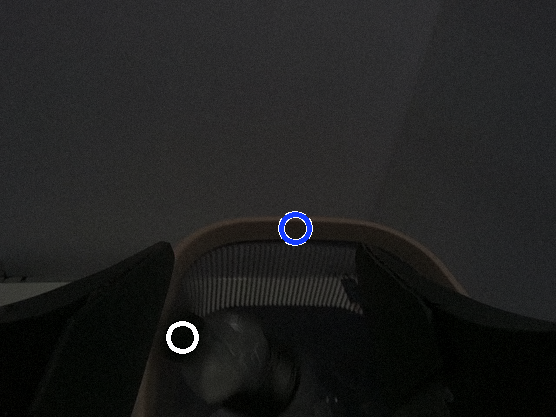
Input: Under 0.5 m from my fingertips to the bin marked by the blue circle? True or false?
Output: True.
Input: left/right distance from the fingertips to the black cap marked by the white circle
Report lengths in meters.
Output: 0.066 m left.
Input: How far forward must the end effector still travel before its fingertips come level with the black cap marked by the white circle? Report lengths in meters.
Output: 0.008 m.
